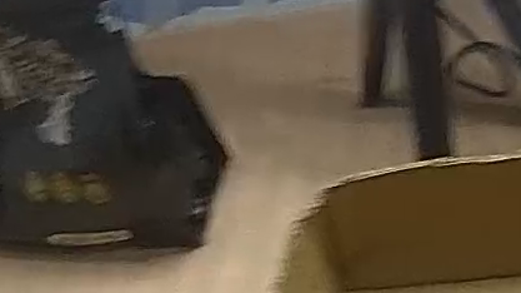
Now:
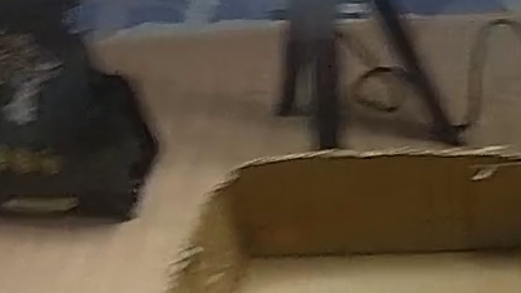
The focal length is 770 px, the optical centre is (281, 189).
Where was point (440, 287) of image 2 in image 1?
out of view
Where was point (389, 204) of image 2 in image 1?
[516, 218]
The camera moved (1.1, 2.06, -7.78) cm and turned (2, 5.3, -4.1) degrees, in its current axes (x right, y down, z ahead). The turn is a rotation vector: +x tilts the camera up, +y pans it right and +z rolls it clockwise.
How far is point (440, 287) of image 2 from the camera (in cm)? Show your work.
Match in image 1: out of view, so can't triangulate
Estimated depth: about 37.9 cm
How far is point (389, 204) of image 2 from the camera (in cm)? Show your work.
Match in image 1: (516, 218)
Lens distortion: too large to triangulate
Estimated depth: about 38.6 cm
